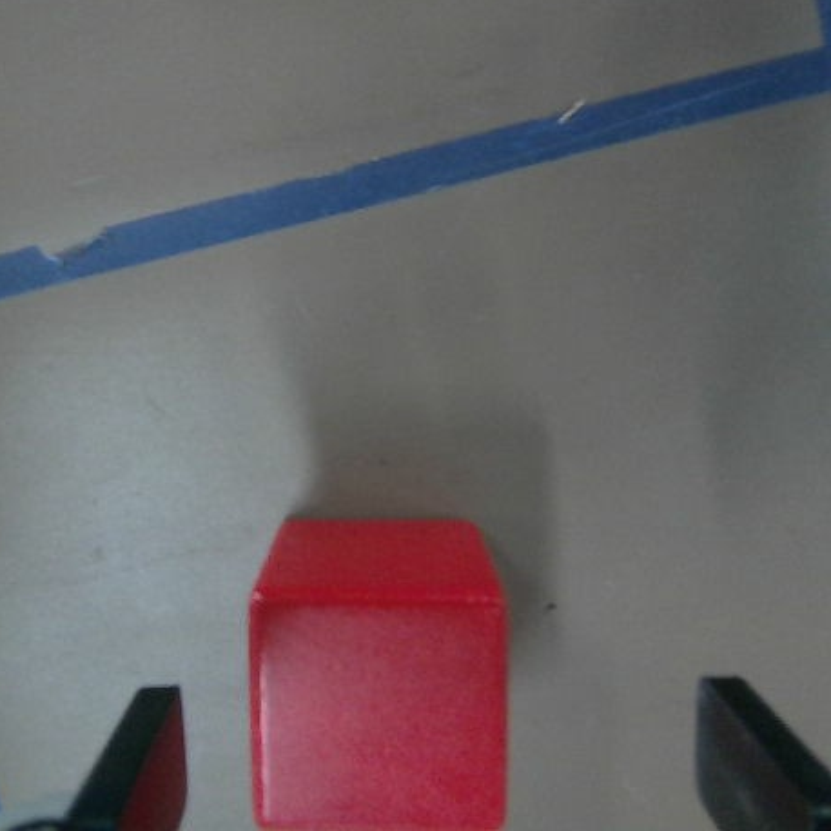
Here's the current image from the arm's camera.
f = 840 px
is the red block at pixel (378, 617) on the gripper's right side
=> No
